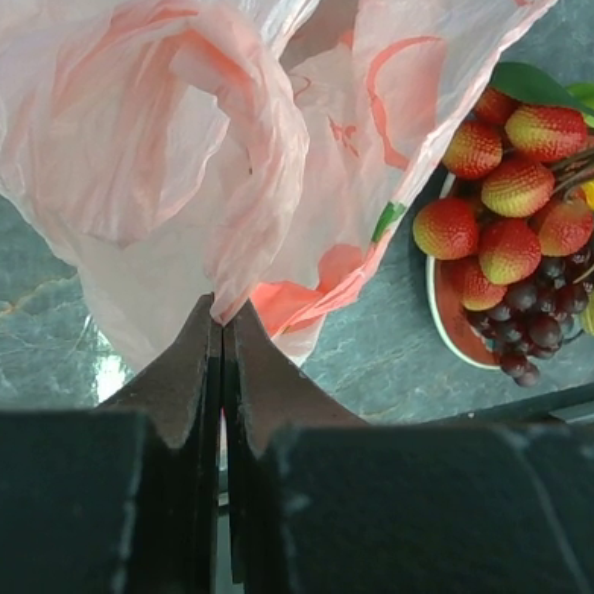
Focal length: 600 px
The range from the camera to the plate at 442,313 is 41.8 centimeters.
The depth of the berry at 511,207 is 35.3 centimeters.
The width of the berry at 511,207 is 3.8 centimeters.
